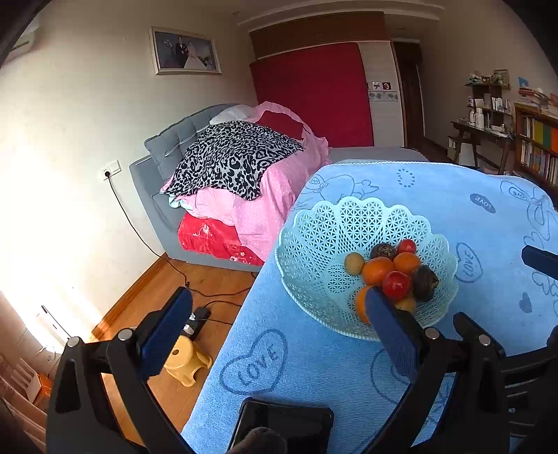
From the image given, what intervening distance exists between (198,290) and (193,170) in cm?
82.6

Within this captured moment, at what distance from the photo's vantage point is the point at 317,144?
2.079 metres

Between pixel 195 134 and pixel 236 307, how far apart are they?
145.9 cm

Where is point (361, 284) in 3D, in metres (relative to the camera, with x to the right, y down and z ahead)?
(0.105, 0.069, 0.244)

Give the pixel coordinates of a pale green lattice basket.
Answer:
(314,238)

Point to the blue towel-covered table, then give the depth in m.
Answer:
(279,332), 0.210 m

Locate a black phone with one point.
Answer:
(284, 424)

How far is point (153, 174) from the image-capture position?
1.410 m

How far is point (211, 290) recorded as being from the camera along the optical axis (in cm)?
133.4

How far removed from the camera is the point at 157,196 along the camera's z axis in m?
1.396

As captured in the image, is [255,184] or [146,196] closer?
[255,184]

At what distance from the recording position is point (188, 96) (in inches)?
71.09

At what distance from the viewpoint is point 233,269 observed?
1.452m

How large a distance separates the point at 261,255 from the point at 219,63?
2.610m

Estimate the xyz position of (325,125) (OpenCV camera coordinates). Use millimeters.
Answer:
(776, -1622, 3063)

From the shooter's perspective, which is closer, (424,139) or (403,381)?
(403,381)

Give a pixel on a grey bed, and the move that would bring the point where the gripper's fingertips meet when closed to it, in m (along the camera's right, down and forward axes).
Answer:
(167, 150), offset (-0.818, -0.620, 1.261)

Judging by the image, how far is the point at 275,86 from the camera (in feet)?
9.821

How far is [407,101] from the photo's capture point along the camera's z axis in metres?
3.703

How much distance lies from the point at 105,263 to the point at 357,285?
1631 millimetres

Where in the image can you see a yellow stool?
[187,360]

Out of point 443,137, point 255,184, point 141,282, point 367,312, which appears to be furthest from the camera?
point 443,137
